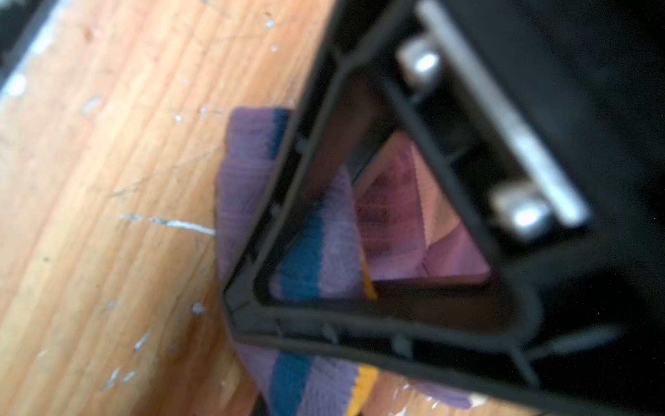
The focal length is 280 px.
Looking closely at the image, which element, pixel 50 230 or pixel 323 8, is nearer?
pixel 50 230

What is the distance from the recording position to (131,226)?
66mm

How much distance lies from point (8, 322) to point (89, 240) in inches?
0.85

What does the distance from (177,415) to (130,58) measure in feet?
0.31

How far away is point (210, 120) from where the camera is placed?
0.07 meters

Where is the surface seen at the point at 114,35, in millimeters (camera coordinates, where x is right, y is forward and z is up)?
(-50, 60, 37)

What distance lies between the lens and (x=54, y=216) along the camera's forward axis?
5.6 centimetres

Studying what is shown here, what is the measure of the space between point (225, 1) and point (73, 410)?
0.351 ft

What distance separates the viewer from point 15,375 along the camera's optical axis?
5.5cm

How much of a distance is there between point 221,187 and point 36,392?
0.203 ft

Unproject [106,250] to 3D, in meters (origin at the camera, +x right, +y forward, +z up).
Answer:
(-0.056, 0.063, -0.010)

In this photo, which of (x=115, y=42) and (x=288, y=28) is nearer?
(x=115, y=42)

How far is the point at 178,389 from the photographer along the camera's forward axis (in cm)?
7.8

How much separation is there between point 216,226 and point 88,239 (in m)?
0.03

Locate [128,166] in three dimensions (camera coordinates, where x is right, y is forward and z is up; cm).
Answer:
(-5.0, 6.4, 1.0)

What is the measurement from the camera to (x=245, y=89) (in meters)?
0.08

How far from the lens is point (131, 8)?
0.06m

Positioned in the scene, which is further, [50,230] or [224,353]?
[224,353]

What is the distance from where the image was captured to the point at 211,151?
0.251 feet

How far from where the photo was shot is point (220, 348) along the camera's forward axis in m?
0.09
